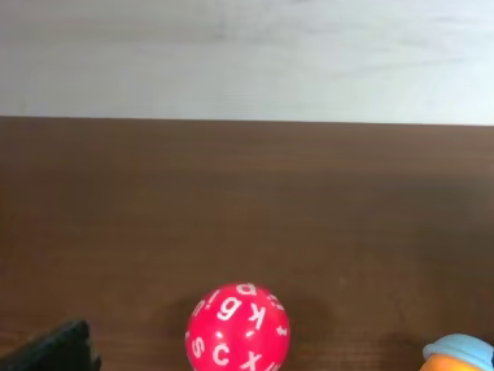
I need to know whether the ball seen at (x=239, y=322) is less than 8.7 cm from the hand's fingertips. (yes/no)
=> no
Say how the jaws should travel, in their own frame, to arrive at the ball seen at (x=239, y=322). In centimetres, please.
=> left by 3.4, down by 10.0, forward by 11.2
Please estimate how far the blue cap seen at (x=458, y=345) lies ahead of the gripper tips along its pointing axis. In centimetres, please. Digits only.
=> 10.4
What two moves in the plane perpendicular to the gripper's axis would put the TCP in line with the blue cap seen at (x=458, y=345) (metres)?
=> right by 0.090, down by 0.110
